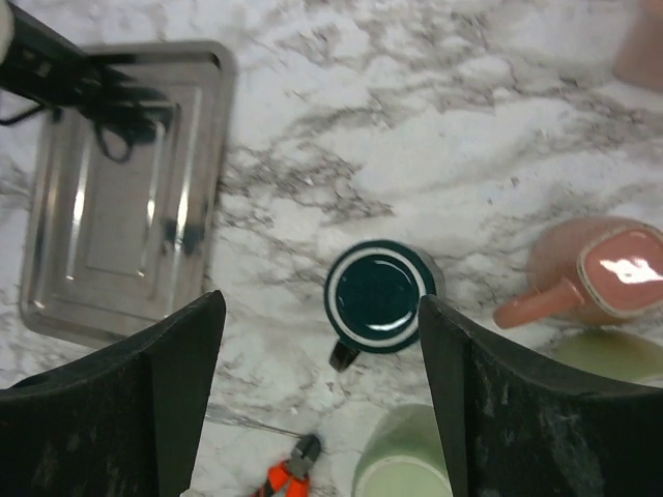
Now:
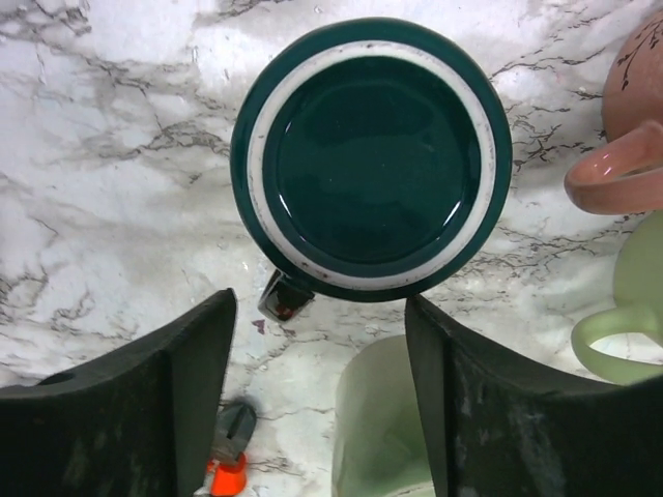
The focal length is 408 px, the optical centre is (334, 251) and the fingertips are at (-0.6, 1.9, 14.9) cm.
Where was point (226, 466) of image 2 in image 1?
[297, 479]
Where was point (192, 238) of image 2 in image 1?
[301, 328]
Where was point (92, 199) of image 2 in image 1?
[256, 303]
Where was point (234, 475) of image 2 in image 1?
[301, 486]
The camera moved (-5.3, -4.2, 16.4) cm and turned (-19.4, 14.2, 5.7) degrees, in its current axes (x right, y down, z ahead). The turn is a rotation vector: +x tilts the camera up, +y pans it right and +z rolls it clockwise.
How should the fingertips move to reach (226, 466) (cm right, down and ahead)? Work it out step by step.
Same point in image 1: (297, 479)
Lens distortion: small
Without the rotation = (297, 479) rotated by (19.4, -14.2, -5.7) degrees = (216, 334)
Parallax in y = 334 - 466 = -132 px
Pixels from centre = 334 - 251 = 83 px
Depth = (focal length × move down - pixels from centre × move ahead) / parallax = (408 × (-4.2) - 83 × 16.4) / (-132) = (-1713.6 - 1361.2) / (-132) = -3074.8 / (-132) = 23.3 cm
Right of the camera ≈ -6.3 cm
Down from the camera ≈ 12.4 cm
Offset = (right, down, depth) - fingertips = (-6.3, 12.4, 23.3) - (-0.6, 1.9, 14.9) = (-5.7, 10.5, 8.4) cm
Between the fingers? no
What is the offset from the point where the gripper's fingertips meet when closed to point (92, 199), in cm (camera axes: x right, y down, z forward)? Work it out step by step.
Same point in image 1: (256, 303)
Lens distortion: small
Without the rotation = (256, 303) rotated by (19.4, -14.2, -5.7) degrees = (140, 175)
Parallax in x = 140 - 92 = 48 px
Pixels from centre = 140 - 334 = -194 px
Depth = (focal length × move right - pixels from centre × move ahead) / parallax = (408 × (-5.3) - (-194) × 16.4) / 48 = (-2162.4 - (-3181.6)) / 48 = 1019.2 / 48 = 21.2 cm
Right of the camera = (x - centre x) × depth / focal length = (92 - 334) × 21.2 / 408 = -12.6 cm
Down from the camera = (y - centre y) × depth / focal length = (199 - 251) × 21.2 / 408 = -2.7 cm
Offset = (right, down, depth) - fingertips = (-12.6, -2.7, 21.2) - (-0.6, 1.9, 14.9) = (-12.0, -4.6, 6.3) cm
Between the fingers? no
